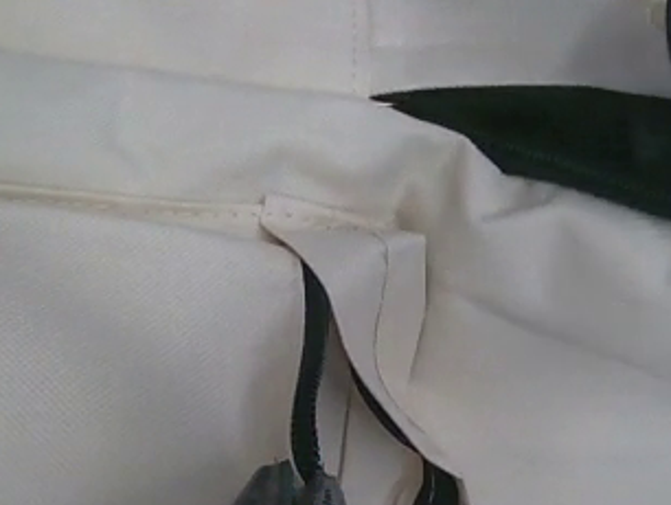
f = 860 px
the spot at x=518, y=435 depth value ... 241 millimetres
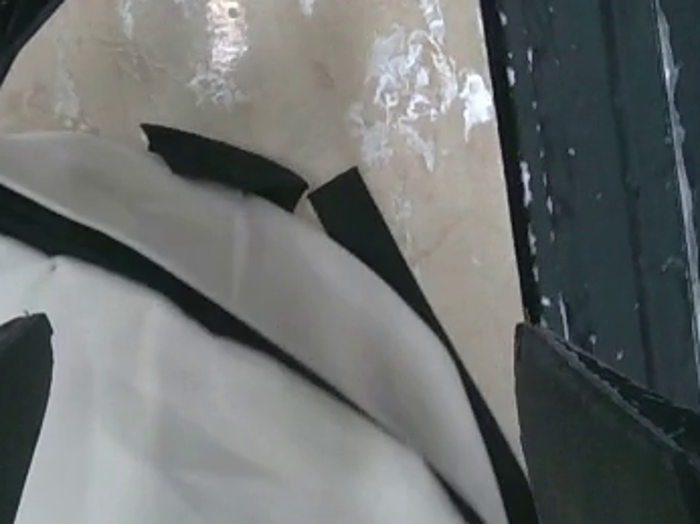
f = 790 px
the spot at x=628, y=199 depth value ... 318 millimetres
